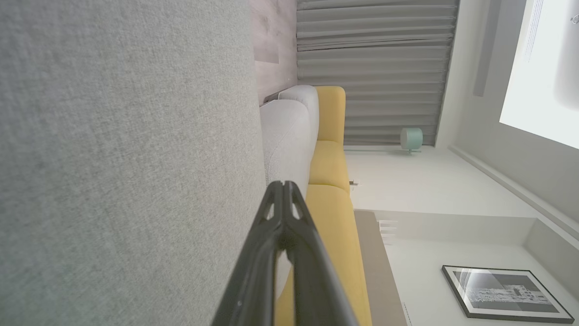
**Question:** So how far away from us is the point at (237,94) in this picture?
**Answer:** 0.27m

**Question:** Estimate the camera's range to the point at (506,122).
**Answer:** 2.45m

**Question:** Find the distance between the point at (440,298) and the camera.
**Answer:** 1.51m

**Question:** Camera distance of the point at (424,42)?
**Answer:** 3.18m

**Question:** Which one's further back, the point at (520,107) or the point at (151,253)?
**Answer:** The point at (520,107)

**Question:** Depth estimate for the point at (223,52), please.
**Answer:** 0.24m

